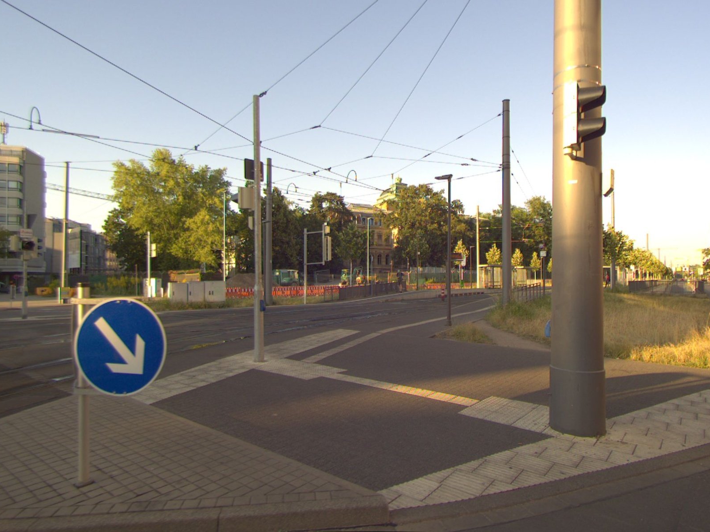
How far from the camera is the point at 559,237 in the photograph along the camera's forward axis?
4158mm

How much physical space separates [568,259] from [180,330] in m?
10.4

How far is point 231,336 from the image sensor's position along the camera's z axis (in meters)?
10.6

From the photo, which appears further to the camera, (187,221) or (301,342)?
(187,221)

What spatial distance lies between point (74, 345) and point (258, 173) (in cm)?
540

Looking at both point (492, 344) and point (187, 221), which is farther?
point (187, 221)

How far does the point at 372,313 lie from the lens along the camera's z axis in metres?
16.3

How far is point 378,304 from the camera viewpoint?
22010 mm

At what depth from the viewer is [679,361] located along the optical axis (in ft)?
24.0

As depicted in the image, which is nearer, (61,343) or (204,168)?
(61,343)

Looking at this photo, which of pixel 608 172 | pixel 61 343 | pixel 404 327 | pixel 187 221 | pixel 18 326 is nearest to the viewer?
pixel 608 172

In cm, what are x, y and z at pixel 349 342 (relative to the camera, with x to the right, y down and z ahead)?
(-12, 154, 915)

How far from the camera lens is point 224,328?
12538mm

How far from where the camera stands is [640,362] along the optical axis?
7235 mm

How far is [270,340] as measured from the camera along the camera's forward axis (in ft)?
31.0

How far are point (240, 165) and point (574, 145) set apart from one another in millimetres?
5459

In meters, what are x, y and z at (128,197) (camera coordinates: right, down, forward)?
(-33.31, -9.69, 65.90)

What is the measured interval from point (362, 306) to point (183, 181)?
186ft

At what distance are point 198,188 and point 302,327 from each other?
201 feet

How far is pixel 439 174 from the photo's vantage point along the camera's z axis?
553 inches

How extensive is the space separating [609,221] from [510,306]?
33.6 meters

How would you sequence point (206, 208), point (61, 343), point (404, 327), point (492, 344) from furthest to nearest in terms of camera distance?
1. point (206, 208)
2. point (404, 327)
3. point (61, 343)
4. point (492, 344)

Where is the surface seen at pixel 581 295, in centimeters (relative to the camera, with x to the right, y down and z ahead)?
(216, 27, 407)
